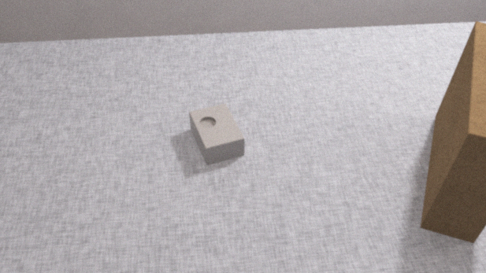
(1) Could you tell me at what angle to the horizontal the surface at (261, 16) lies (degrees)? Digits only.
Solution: 90
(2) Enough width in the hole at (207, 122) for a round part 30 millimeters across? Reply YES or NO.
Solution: NO
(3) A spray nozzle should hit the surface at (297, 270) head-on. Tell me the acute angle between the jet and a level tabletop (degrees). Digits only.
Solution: 90
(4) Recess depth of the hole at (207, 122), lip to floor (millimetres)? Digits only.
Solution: 5
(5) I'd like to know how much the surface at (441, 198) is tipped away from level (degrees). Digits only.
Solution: 90
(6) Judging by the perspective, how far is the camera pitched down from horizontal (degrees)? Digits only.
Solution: 45
